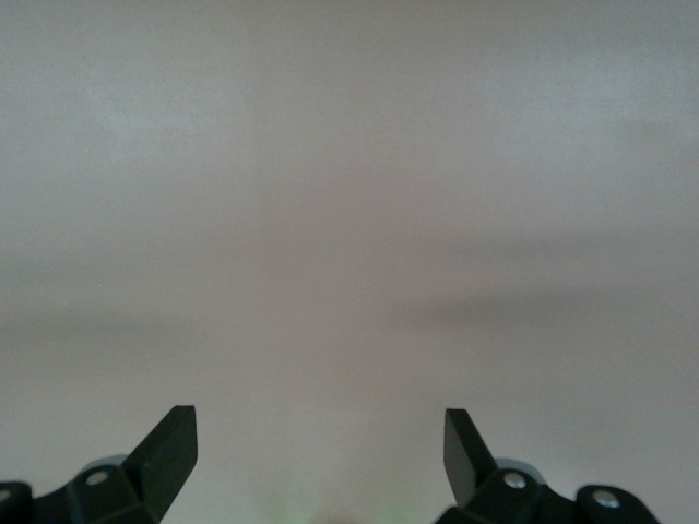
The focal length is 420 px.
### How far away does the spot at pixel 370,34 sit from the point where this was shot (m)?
0.510 metres

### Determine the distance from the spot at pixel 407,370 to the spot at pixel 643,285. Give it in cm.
35.6 centimetres

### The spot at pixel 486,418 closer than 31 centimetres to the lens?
No

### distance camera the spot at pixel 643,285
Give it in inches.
23.4 inches

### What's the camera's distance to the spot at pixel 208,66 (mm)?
512 millimetres

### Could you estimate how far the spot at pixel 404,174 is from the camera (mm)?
550 millimetres

